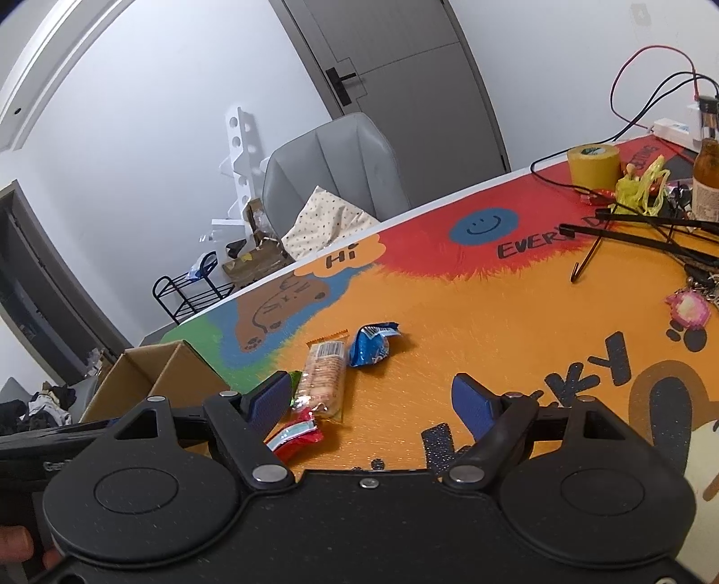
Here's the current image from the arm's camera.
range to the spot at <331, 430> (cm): 27.2
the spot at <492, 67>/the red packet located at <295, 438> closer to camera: red packet located at <295, 438>
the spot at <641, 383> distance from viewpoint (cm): 17.4
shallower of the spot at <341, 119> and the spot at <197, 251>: spot at <341, 119>
